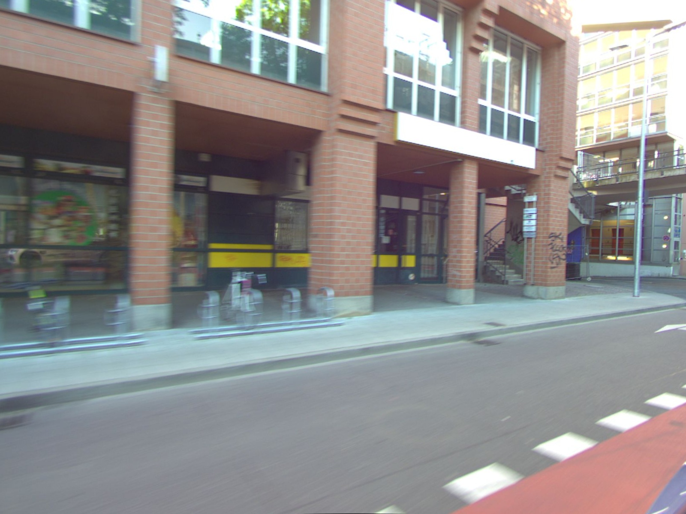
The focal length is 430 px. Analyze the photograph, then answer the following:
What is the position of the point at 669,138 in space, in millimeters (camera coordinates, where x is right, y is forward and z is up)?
(21651, 27430, 7543)

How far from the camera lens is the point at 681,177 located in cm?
2068

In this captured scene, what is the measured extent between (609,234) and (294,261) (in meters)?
27.7

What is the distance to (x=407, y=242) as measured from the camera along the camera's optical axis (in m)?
18.4

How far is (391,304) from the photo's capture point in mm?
10183

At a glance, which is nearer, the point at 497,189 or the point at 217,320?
the point at 217,320

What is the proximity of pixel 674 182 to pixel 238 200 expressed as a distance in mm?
21978

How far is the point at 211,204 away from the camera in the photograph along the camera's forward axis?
11348 mm

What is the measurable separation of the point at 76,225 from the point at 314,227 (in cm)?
546

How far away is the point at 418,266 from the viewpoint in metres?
15.3

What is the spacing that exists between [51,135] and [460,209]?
961 centimetres

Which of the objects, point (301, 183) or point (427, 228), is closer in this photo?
point (301, 183)

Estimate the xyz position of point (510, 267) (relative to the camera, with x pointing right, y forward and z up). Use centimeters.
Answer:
(681, 1704, -43)

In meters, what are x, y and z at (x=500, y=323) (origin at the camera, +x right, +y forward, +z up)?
(3.20, 8.58, -1.29)

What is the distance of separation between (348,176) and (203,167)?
15.1 ft

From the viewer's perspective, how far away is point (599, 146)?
30.6 metres

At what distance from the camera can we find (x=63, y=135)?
378 inches

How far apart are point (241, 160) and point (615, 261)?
2937 centimetres

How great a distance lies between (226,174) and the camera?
37.8ft

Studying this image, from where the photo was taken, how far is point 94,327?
6.90 metres

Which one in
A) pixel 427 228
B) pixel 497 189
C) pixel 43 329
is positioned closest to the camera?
pixel 43 329

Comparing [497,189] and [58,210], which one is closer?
[58,210]

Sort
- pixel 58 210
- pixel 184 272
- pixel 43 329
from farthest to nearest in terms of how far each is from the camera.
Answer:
pixel 184 272
pixel 58 210
pixel 43 329
